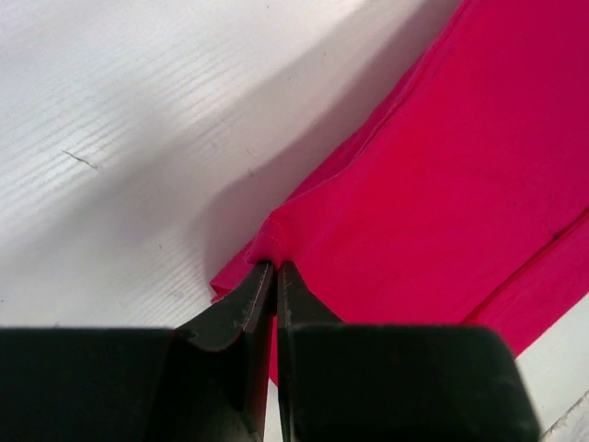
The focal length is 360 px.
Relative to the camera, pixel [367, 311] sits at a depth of 26.7 cm.
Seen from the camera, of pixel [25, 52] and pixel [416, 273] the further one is pixel [416, 273].
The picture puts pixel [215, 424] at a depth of 4.7 cm.
